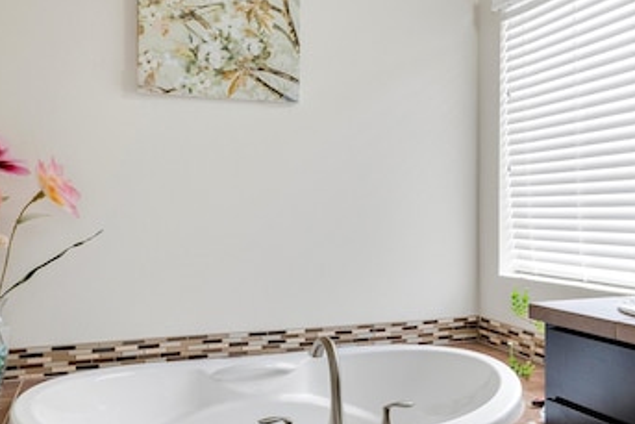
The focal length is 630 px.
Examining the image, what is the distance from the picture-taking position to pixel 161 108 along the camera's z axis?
2.44 metres

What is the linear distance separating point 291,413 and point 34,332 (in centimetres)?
95

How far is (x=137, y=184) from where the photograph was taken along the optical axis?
2406 millimetres

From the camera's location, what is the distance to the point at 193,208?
2461 millimetres

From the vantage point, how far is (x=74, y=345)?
7.68 ft

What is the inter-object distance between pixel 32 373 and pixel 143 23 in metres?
1.30

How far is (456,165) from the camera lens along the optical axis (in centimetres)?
283

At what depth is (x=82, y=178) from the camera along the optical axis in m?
2.36

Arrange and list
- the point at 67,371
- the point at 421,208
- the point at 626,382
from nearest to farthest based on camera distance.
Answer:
the point at 626,382 → the point at 67,371 → the point at 421,208

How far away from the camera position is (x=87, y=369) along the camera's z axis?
92.2 inches

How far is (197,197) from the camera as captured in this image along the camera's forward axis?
2465mm

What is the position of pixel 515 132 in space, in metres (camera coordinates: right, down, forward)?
(0.84, -0.34, 2.64)

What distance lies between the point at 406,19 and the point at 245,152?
932mm

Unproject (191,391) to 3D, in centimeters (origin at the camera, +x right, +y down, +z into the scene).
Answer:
(-44, 64, 228)

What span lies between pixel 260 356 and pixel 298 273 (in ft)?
1.23

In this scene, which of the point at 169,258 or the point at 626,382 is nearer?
the point at 626,382

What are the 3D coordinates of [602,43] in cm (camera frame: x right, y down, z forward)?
(100, -59, 216)

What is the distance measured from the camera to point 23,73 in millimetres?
2312

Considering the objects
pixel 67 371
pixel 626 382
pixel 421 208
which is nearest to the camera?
pixel 626 382

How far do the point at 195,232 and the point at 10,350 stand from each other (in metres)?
0.74

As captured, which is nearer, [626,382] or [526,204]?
[626,382]

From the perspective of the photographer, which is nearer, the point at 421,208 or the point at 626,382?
the point at 626,382

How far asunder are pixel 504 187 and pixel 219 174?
1204 mm
